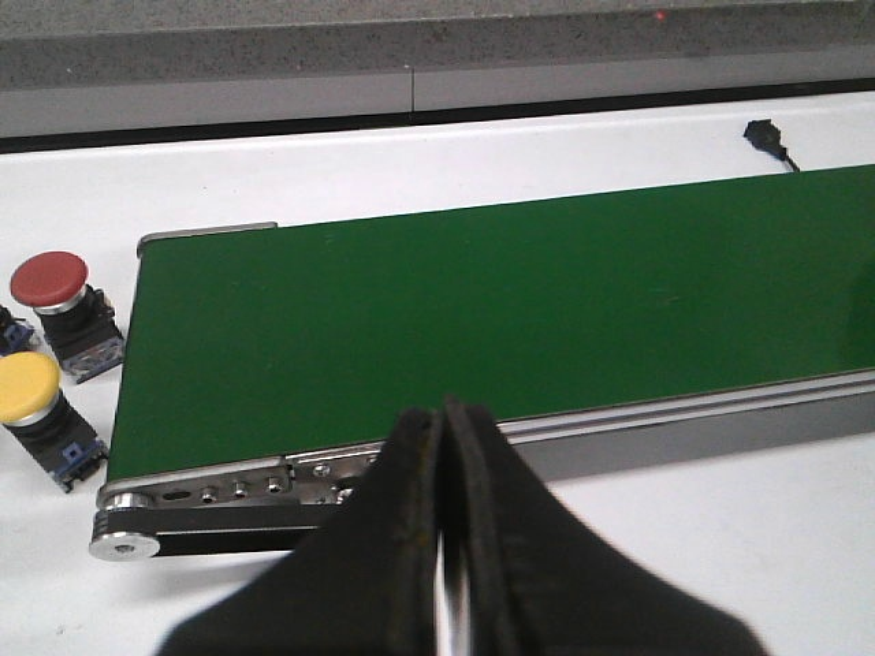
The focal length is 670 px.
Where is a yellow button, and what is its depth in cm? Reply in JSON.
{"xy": [29, 375], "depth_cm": 32.1}
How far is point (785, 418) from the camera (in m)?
0.390
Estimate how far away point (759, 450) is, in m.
0.386
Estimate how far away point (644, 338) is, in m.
0.349
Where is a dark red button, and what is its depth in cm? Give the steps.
Position in the image: (49, 279)
Opposite edges: (11, 279), (85, 279)
Apparent span = 85 − 11 = 74 px
Real span ≈ 3.8 cm
Distance = focal length × real span / apparent span = 670 × 3.8 / 74 = 34.4 cm
